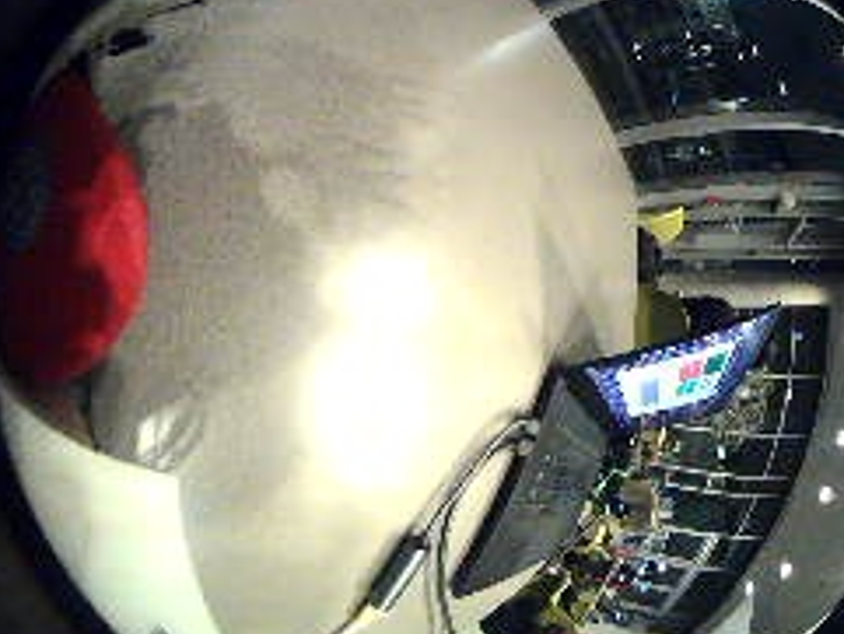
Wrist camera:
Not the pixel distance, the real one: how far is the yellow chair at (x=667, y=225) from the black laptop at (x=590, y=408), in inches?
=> The distance is about 73.6 in.
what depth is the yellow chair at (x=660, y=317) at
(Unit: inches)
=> 25.9 in, roughly.
